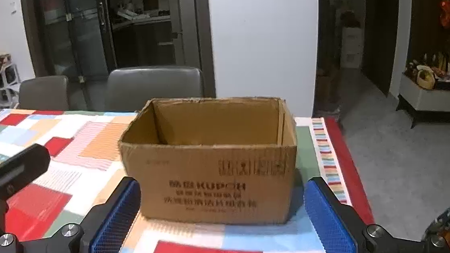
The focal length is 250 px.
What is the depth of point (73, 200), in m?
0.409
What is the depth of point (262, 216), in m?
0.340
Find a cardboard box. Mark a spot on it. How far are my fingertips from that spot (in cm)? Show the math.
Where the fingertips would meet: at (225, 178), depth ≈ 12.9 cm
Cardboard box: at (210, 160), depth ≈ 30.0 cm
Forward = object depth − fingertip depth = 30.0 − 12.9 = 17.1 cm
Right of the fingertips ≈ -1.6 cm
Down from the fingertips ≈ 2.5 cm
Distance = √(forward² + right² + down²) = √(17.1² + (-1.6)² + 2.5²) = 17.4 cm
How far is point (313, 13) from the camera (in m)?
1.210
